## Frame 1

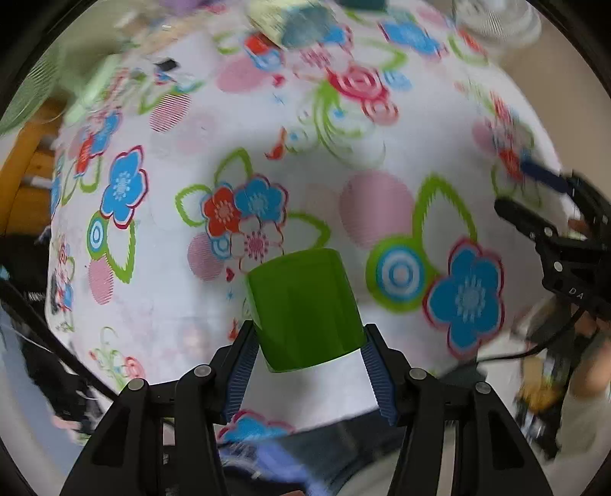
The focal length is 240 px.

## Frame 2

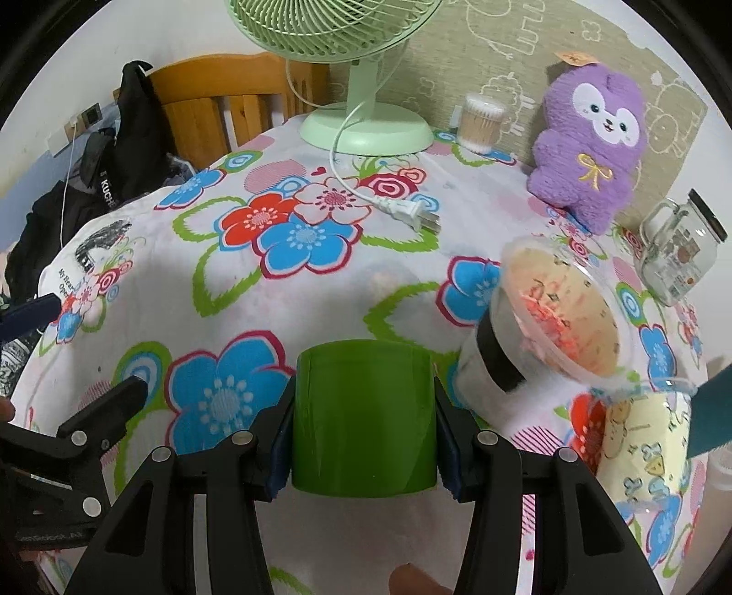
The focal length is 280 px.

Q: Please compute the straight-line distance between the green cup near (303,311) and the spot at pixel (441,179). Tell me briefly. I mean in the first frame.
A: Roughly 150 mm in a straight line.
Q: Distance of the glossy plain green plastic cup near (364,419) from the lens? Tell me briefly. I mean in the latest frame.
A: It's roughly 75 mm from the lens.
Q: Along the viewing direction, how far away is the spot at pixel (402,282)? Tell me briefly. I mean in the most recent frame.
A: The camera is 180 mm from the spot at pixel (402,282).
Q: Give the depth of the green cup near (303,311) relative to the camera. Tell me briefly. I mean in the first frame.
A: Approximately 93 mm.
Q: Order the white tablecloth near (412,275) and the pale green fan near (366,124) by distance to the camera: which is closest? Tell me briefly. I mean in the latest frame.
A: the white tablecloth
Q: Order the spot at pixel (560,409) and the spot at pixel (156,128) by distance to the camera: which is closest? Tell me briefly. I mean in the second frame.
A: Looks like the spot at pixel (560,409).
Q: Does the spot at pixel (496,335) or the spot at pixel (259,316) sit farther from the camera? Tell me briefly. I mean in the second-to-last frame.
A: The spot at pixel (496,335) is the farther one.
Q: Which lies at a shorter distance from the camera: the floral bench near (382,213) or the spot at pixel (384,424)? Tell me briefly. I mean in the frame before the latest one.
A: The floral bench near (382,213) is in front.
